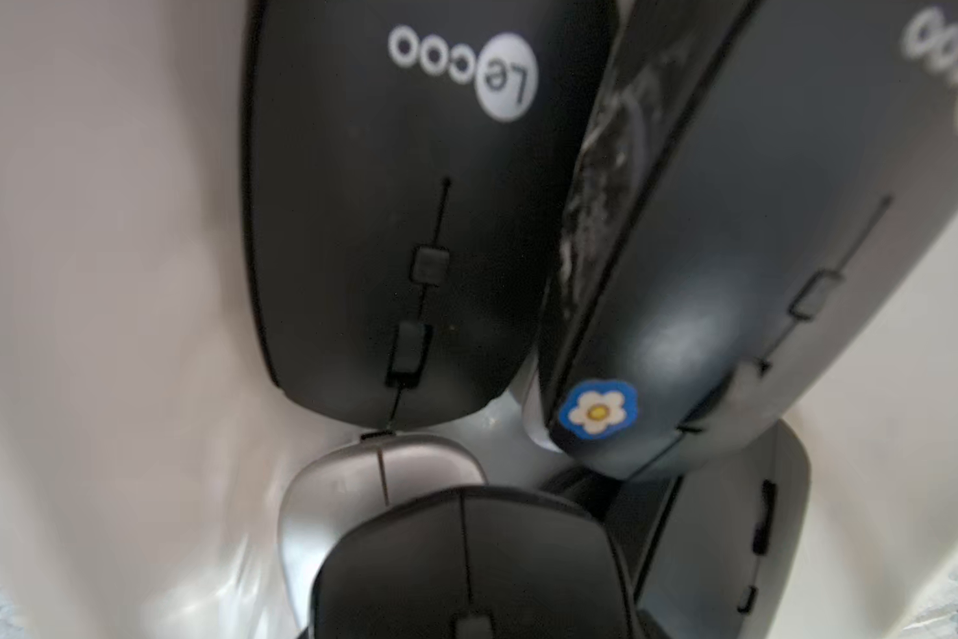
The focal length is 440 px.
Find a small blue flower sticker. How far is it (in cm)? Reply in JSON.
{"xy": [601, 405], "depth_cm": 7.3}
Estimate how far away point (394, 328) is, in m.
0.076
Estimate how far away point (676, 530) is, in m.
0.103
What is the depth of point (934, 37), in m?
0.046
